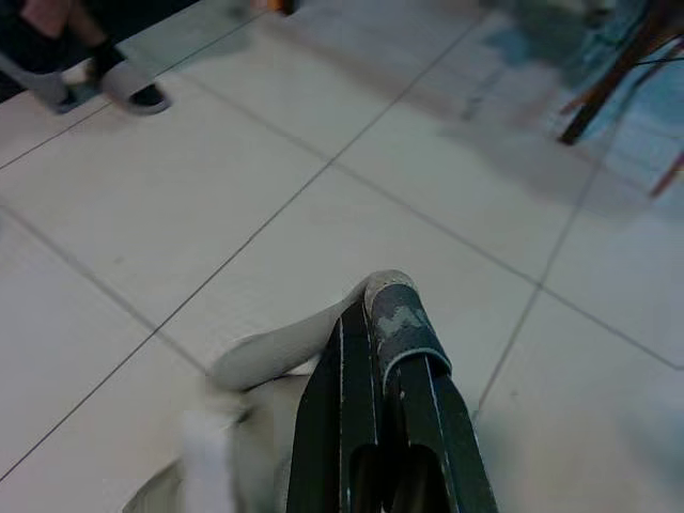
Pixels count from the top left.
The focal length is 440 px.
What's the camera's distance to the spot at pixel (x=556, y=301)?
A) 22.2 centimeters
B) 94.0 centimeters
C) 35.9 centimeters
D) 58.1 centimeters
B
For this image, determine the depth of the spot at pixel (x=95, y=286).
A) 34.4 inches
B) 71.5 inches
A
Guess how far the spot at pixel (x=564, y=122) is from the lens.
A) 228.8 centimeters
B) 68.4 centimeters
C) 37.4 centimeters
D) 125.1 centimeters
D
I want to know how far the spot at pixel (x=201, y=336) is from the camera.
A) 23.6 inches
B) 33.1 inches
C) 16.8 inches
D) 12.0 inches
B
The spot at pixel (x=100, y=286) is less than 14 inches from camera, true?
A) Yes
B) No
B
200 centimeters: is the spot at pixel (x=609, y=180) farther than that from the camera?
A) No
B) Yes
A
